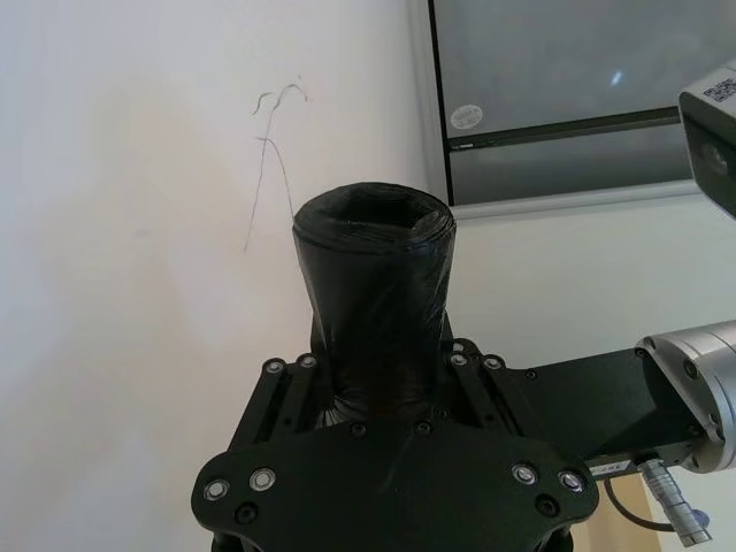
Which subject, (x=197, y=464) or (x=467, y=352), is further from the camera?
(x=197, y=464)

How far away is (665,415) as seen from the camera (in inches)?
6.63

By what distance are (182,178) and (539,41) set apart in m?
1.14

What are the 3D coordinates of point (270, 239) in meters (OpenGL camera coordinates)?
(-0.069, 0.027, -0.325)

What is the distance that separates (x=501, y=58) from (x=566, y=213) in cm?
53.9

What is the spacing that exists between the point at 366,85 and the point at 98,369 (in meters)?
0.49

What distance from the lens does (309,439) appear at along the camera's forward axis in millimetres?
116

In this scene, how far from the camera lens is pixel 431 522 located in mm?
93

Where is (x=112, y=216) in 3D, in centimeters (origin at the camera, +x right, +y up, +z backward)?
(-10.5, 2.5, -18.6)

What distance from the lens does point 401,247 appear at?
12.2 centimetres

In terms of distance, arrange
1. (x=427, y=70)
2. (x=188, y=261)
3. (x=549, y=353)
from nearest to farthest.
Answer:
(x=188, y=261) < (x=549, y=353) < (x=427, y=70)

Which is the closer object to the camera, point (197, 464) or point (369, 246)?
point (369, 246)

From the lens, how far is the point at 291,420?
136 mm

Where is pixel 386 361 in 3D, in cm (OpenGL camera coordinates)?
(0.6, -2.7, -14.3)

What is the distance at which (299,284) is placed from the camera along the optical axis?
0.38 metres

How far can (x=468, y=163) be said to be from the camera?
4.301ft

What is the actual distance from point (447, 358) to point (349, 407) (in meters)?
0.04

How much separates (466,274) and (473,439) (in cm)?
76.0

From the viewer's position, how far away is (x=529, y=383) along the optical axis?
0.18 meters

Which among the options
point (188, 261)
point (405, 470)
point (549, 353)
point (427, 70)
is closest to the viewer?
point (405, 470)

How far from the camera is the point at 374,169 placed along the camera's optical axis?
62.4cm

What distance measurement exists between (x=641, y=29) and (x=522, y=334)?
0.80 meters

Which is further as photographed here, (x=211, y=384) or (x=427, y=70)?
(x=427, y=70)
